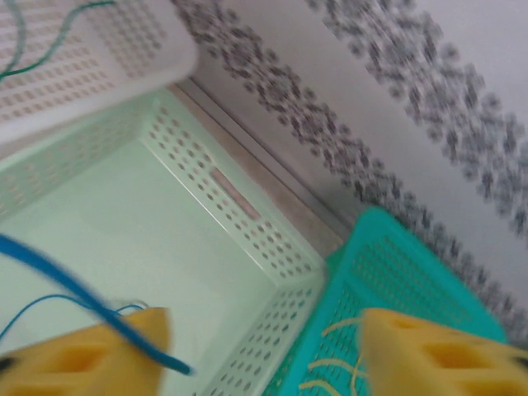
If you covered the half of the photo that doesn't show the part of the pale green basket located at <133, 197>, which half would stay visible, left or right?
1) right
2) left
2
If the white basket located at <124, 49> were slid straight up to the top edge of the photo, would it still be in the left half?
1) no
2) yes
2
